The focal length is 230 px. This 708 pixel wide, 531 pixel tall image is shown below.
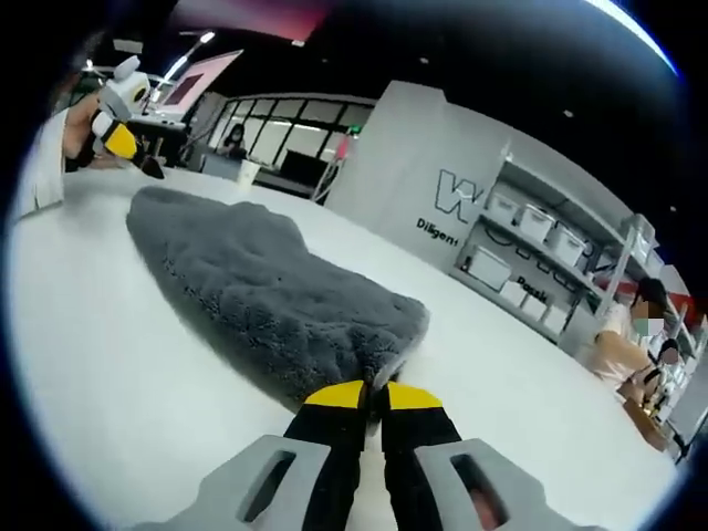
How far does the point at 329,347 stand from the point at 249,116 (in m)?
5.820

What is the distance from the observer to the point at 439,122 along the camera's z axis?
2.309 meters

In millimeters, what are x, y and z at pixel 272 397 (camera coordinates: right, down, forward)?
(-53, 68, 111)

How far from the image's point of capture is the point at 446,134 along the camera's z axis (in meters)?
2.312

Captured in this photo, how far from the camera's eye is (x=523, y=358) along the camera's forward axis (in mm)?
271

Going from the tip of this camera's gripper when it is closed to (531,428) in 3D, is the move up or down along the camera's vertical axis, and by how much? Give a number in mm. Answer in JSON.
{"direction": "down", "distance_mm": 73}

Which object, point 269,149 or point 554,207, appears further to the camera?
point 269,149

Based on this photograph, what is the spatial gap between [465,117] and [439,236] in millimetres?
1553

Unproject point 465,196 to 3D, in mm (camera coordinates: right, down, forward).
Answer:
(1081, -881, 2344)

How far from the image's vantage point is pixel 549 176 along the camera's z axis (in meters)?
1.458

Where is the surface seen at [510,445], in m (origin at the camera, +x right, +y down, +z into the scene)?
(0.100, 0.119, 0.108)

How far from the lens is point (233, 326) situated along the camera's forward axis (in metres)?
0.139

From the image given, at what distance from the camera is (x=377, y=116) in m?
2.537

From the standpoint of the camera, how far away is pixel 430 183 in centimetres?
247.4

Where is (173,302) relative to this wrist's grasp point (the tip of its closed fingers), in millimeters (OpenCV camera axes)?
(-171, -33, 15)

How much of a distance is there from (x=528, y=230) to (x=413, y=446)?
74.46 inches

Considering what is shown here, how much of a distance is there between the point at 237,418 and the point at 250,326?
0.214 ft

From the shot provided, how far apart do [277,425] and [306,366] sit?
41 mm

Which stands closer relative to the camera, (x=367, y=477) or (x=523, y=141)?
(x=367, y=477)

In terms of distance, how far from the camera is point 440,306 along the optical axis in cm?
38.8

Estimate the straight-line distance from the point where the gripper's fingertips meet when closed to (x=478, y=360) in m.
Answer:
0.157

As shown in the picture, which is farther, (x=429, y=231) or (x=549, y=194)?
(x=429, y=231)

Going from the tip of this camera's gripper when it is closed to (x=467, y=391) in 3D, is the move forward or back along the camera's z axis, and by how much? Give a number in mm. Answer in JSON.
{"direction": "forward", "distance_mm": 39}

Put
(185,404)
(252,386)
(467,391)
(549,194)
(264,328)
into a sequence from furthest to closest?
(549,194) → (467,391) → (264,328) → (252,386) → (185,404)

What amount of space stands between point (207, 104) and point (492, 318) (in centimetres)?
569.5

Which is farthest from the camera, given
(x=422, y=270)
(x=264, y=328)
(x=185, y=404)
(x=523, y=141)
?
(x=523, y=141)

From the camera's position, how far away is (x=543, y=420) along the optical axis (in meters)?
0.140
